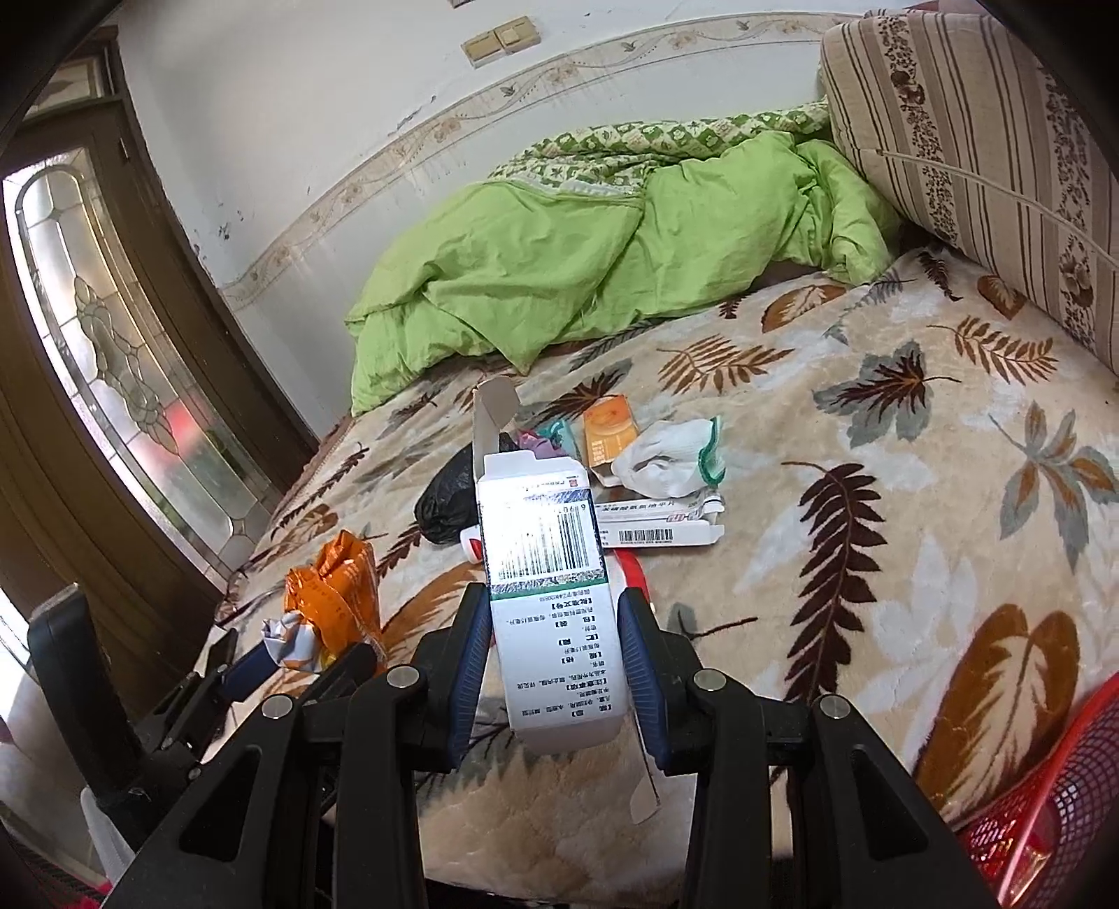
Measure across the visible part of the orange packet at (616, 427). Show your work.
Actual size ≈ 4.6 cm
Endpoints: (585, 436), (634, 422)
Apparent size = √((634 - 585)² + (436 - 422)²) = 51 px
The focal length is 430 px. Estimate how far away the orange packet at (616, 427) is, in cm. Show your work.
Depth = focal length × actual size / apparent size = 430 × 4.6 / 51 = 38.8 cm
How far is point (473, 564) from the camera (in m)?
0.356
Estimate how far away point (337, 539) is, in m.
0.194
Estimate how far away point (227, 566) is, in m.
0.840
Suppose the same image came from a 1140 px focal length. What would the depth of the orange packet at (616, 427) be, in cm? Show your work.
Depth = focal length × actual size / apparent size = 1140 × 4.6 / 51 = 102.8 cm
